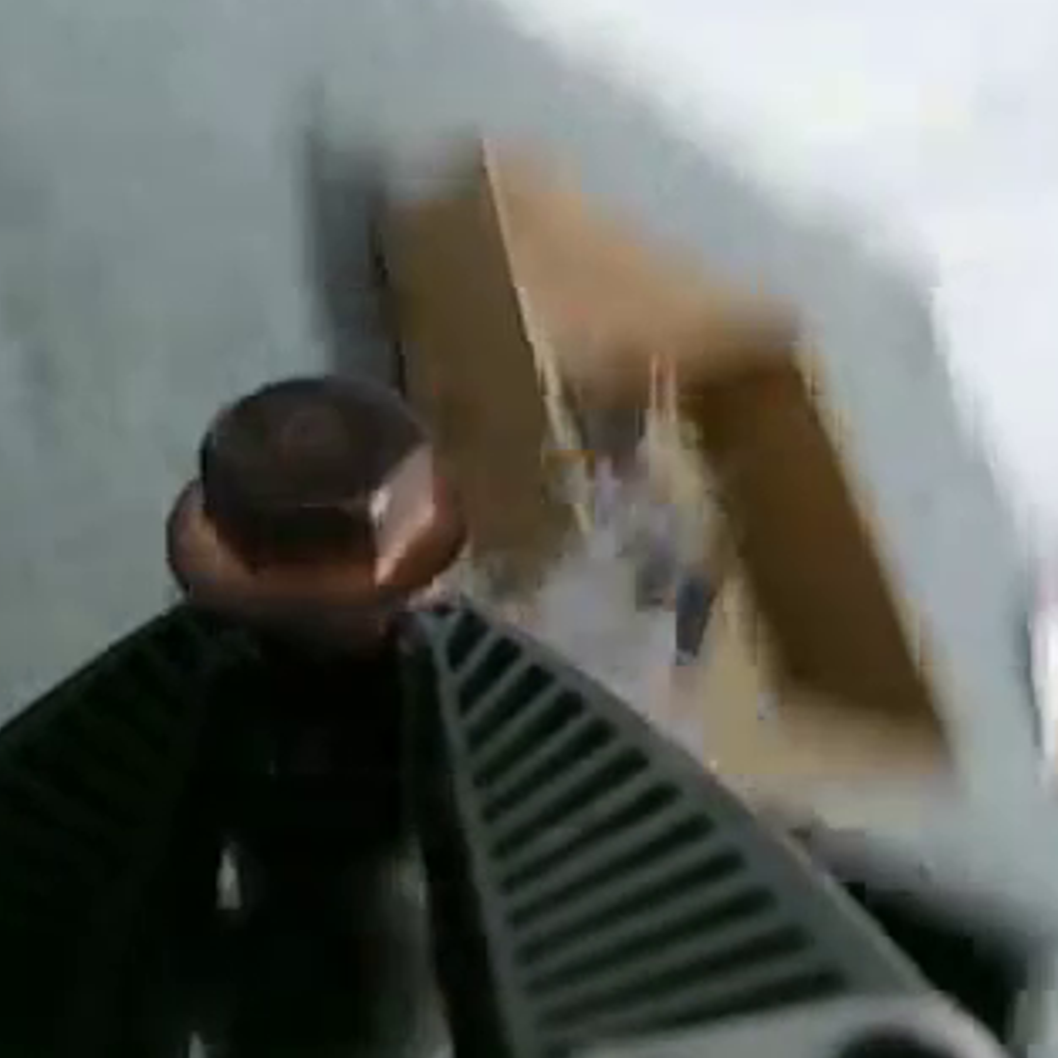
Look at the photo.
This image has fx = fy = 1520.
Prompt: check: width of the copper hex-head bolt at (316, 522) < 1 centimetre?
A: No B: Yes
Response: A

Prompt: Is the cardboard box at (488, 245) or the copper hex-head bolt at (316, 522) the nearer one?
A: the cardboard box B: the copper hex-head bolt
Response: B

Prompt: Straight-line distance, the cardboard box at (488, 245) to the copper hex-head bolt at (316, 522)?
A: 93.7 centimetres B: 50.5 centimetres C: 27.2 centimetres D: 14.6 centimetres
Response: C

